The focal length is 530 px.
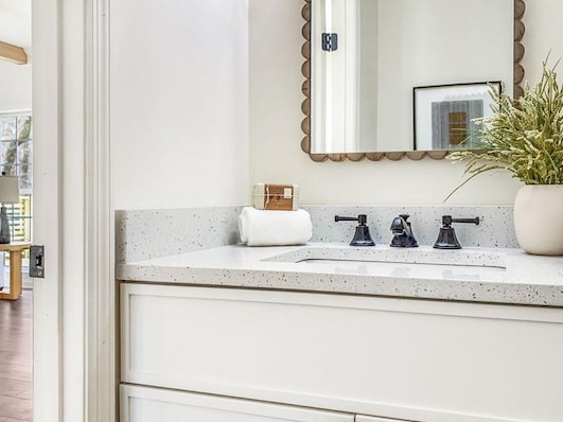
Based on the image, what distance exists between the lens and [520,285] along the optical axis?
2.87 feet

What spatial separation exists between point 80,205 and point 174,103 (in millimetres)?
416

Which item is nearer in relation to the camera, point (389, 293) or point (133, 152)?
point (389, 293)

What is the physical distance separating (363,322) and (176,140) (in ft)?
2.32

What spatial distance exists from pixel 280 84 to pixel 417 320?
1.05 metres

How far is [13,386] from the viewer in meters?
2.53

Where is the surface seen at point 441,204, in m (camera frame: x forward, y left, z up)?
(1.56, -0.47, 0.02)

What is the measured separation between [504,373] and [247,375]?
0.48 metres

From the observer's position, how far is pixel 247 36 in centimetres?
179

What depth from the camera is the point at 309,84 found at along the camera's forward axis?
1.72 metres

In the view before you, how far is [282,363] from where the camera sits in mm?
1033

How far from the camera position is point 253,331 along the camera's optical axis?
3.47 feet

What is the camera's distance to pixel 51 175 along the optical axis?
111 centimetres

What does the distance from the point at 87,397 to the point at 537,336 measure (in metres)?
0.88

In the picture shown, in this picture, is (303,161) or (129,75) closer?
(129,75)

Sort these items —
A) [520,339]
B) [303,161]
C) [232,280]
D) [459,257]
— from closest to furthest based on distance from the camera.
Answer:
[520,339] → [232,280] → [459,257] → [303,161]

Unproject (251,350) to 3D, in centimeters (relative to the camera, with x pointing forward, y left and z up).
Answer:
(106, 6, -28)

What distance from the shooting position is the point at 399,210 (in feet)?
5.21

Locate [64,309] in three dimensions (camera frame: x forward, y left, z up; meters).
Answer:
(1.11, 0.45, -0.20)

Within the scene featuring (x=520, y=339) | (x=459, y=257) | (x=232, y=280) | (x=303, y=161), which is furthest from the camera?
(x=303, y=161)

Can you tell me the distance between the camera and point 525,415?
0.87 meters

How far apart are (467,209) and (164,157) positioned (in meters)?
0.85

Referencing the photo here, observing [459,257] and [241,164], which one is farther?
[241,164]
